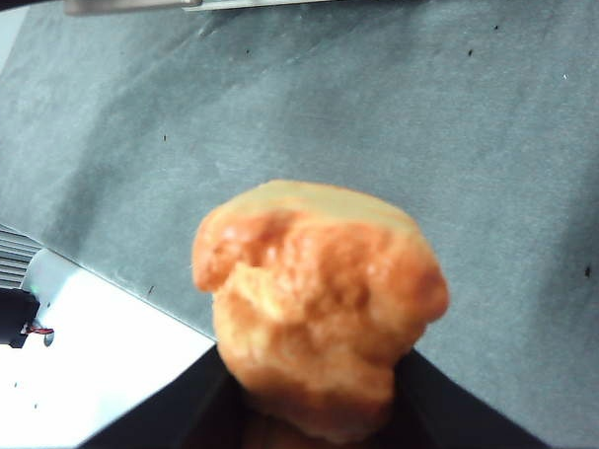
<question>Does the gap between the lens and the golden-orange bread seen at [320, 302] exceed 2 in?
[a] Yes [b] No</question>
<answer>a</answer>
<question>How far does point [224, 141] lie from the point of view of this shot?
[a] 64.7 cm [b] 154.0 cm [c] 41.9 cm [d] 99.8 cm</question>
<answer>c</answer>
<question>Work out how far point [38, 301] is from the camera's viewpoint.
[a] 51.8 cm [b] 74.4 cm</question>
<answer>a</answer>
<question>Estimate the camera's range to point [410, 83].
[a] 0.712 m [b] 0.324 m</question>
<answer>b</answer>
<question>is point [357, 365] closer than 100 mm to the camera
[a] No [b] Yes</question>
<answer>b</answer>
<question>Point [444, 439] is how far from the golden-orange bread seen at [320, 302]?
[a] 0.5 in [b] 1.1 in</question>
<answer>b</answer>
